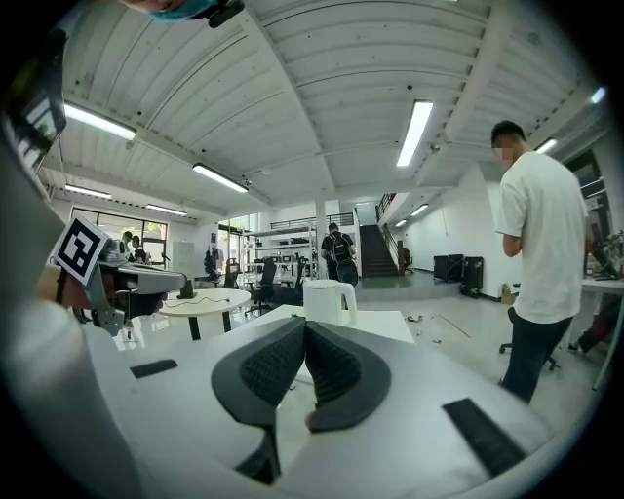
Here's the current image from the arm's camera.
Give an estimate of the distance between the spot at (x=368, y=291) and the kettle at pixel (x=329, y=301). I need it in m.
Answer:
Roughly 3.046 metres.
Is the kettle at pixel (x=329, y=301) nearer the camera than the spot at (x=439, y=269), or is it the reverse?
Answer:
Pretty sure it's the kettle at pixel (x=329, y=301).
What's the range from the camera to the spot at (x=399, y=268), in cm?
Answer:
The depth is 420.4 centimetres.
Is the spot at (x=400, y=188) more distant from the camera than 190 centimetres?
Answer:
Yes.
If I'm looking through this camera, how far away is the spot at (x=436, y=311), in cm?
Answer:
Depth: 199.5 centimetres.
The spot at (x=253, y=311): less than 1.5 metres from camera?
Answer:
No.
